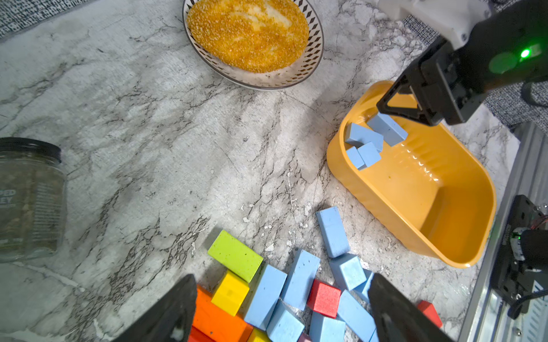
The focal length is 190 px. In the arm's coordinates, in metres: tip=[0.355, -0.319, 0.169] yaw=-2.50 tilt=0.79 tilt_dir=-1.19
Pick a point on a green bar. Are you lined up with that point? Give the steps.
Green bar: pixel (227, 251)
Spot straight below the gripper: (250, 254)
Offset right in the picture ≈ -0.026 m
Offset up in the picture ≈ 0.003 m
Picture right, in the arm's axes = (cos(yaw), sin(yaw)) = (cos(-2.50), sin(-2.50)) = (-0.801, -0.598)
Picture up, in the arm's axes = (-sin(yaw), cos(yaw)) = (0.598, -0.801)
Move = offset right × picture right + offset up × picture up = -0.026 × (-0.801, -0.598) + 0.003 × (0.598, -0.801) = (0.023, 0.013) m
Goal = tip + move = (0.355, -0.319) + (0.023, 0.013) = (0.378, -0.306) m
Distance to move = √(0.023² + 0.013²) = 0.026 m
Lined up (within 0.02 m)? 0.026 ≥ 0.02, so no
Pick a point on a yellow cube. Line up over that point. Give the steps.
Yellow cube: pixel (233, 289)
Spot straight below the gripper: (250, 254)
Offset right in the picture ≈ -0.018 m
Offset up in the picture ≈ -0.030 m
Picture right, in the arm's axes = (cos(yaw), sin(yaw)) = (cos(-2.50), sin(-2.50)) = (-0.801, -0.598)
Picture up, in the arm's axes = (-sin(yaw), cos(yaw)) = (0.598, -0.801)
Move = offset right × picture right + offset up × picture up = -0.018 × (-0.801, -0.598) + (-0.030) × (0.598, -0.801) = (-0.004, 0.035) m
Goal = tip + move = (0.355, -0.319) + (-0.004, 0.035) = (0.351, -0.284) m
Distance to move = √((-0.004)² + 0.035²) = 0.035 m
Lined up to begin with (within 0.02 m)? 0.035 ≥ 0.02, so no
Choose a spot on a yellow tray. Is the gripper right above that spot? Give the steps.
Yellow tray: pixel (427, 190)
Spot straight below the gripper: (250, 254)
Offset right in the picture ≈ 0.294 m
Offset up in the picture ≈ 0.086 m
Picture right, in the arm's axes = (cos(yaw), sin(yaw)) = (cos(-2.50), sin(-2.50)) = (-0.801, -0.598)
Picture up, in the arm's axes = (-sin(yaw), cos(yaw)) = (0.598, -0.801)
Move = offset right × picture right + offset up × picture up = 0.294 × (-0.801, -0.598) + 0.086 × (0.598, -0.801) = (-0.184, -0.245) m
Goal = tip + move = (0.355, -0.319) + (-0.184, -0.245) = (0.171, -0.564) m
Distance to move = √((-0.184)² + (-0.245)²) = 0.306 m
Lined up (within 0.02 m)? 0.306 ≥ 0.02, so no
